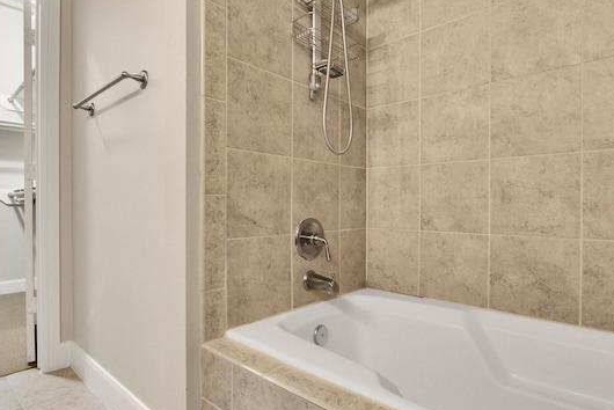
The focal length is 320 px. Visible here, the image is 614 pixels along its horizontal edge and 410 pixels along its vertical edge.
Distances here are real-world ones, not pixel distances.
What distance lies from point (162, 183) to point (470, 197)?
3.81 feet

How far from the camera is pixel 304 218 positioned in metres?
1.31

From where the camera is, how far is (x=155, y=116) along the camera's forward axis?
45.6 inches

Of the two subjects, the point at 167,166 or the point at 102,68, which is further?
the point at 102,68

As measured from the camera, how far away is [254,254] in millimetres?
1122

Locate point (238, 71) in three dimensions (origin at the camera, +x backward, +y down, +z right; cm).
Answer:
(-109, -44, -22)

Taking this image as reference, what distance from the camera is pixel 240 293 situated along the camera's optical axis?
107 cm

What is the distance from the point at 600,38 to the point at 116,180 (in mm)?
1837

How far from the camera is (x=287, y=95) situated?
1251 mm

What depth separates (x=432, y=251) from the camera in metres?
1.37

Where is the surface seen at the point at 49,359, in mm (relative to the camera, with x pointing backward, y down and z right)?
(-1710, 808, -1334)

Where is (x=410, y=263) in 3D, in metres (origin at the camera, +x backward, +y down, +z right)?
(-1.44, 0.27, 0.48)

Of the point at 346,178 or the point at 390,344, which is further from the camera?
the point at 346,178

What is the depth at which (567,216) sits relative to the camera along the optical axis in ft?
3.42

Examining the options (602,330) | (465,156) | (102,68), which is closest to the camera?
(602,330)

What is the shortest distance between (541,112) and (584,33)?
0.27 metres

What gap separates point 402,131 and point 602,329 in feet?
3.42

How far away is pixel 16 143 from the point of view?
11.2ft

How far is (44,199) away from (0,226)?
86.6 inches

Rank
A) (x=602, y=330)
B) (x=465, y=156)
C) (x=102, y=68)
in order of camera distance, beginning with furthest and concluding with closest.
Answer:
(x=102, y=68) > (x=465, y=156) > (x=602, y=330)

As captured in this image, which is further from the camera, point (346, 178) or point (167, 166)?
point (346, 178)

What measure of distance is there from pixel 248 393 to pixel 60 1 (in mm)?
2192

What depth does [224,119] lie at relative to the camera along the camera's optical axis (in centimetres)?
105
